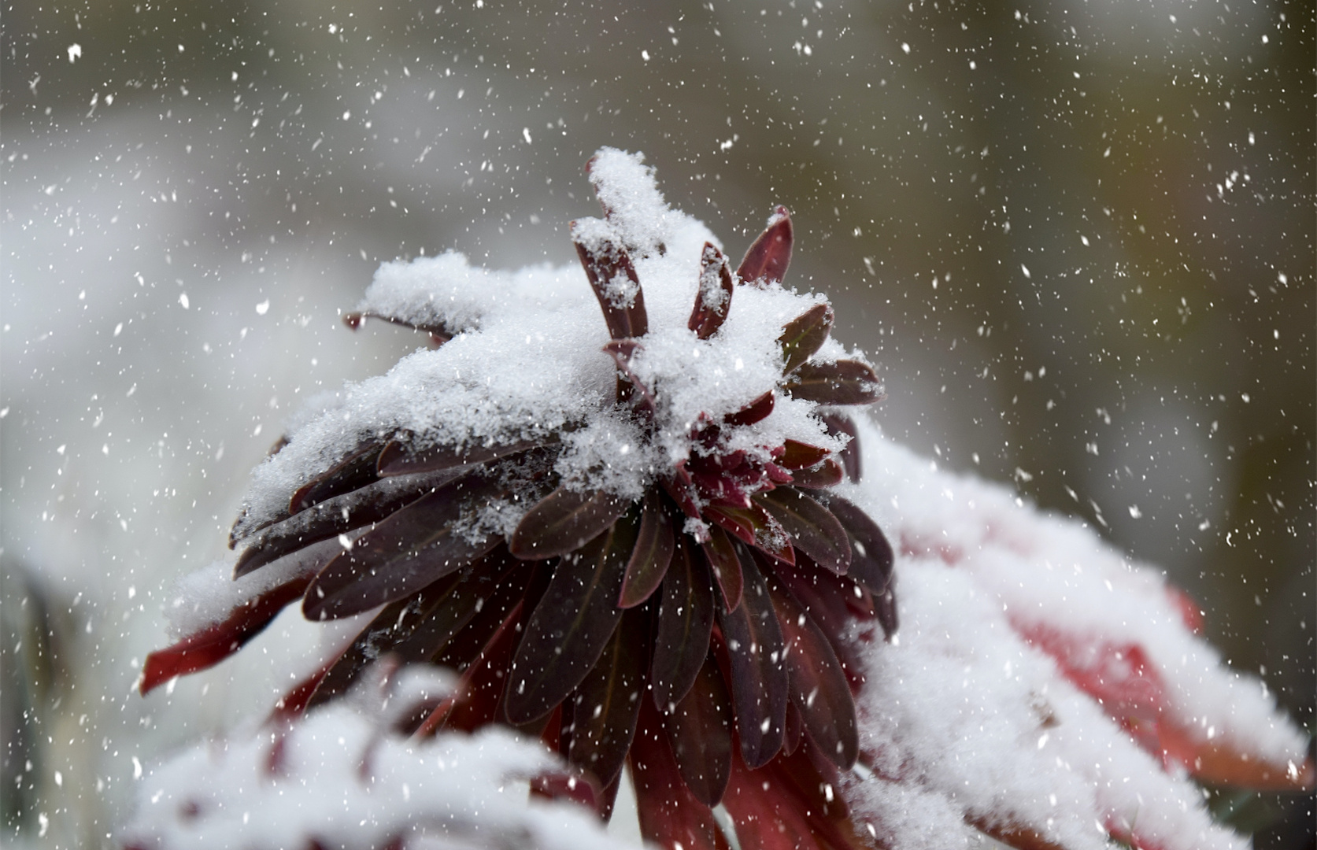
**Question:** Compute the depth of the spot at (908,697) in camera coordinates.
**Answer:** About 0.172 m.

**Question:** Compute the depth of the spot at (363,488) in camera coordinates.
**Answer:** About 0.148 m.

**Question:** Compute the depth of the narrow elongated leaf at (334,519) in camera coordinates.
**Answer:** About 0.147 m.

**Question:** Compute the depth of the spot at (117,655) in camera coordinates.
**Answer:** About 0.202 m.

